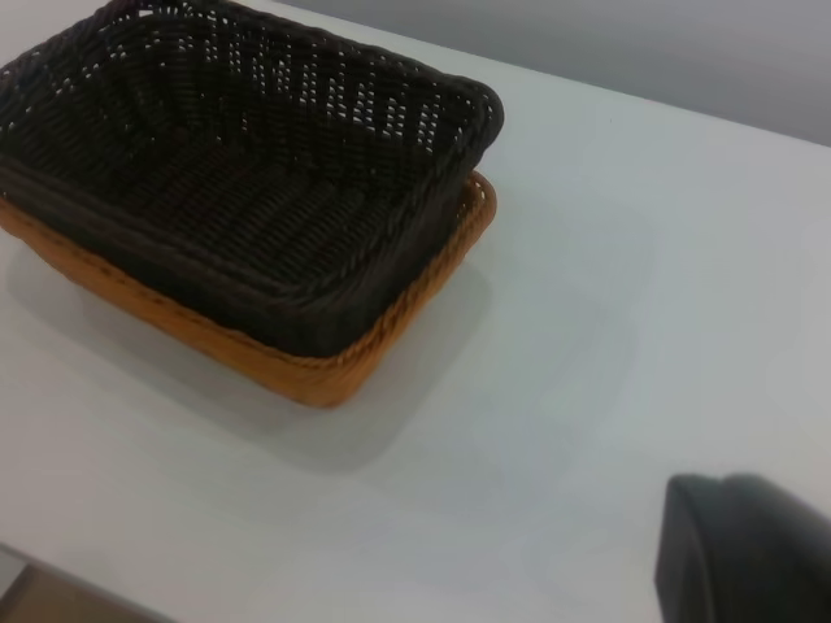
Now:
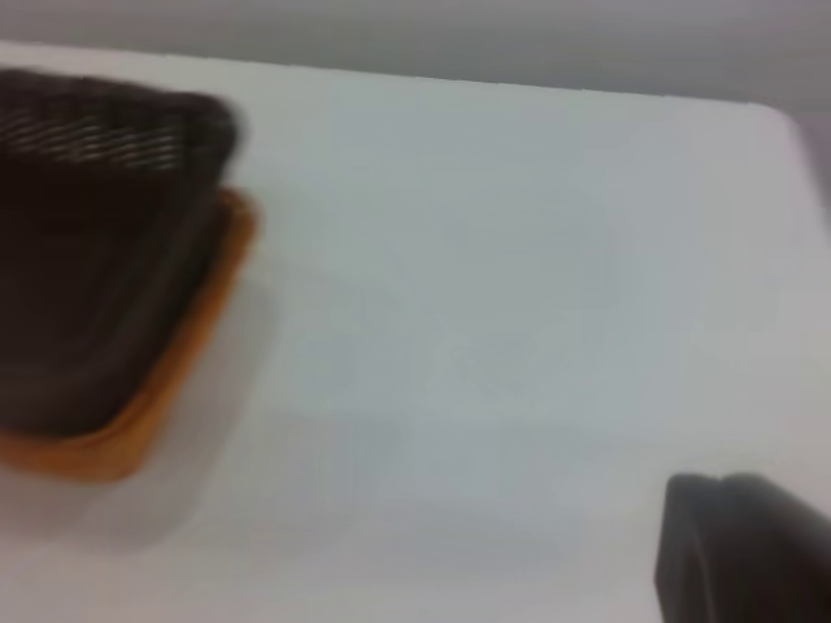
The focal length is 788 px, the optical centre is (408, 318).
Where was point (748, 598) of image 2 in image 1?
on the gripper
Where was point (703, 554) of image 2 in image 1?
on the gripper
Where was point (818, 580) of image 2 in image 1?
on the gripper
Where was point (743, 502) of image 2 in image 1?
on the gripper
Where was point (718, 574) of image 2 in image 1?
on the gripper
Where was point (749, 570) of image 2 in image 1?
on the gripper
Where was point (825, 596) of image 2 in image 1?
on the gripper
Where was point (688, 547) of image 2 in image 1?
on the gripper
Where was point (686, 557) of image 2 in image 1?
on the gripper
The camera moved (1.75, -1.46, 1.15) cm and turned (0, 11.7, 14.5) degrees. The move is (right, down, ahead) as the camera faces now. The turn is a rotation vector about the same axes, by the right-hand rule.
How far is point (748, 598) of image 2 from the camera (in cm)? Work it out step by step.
Match in image 1: it moves with the camera, so can't triangulate
Depth by eye ≈ 8.9 cm
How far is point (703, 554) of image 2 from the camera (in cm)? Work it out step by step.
Match in image 1: it moves with the camera, so can't triangulate
Depth by eye ≈ 10.5 cm
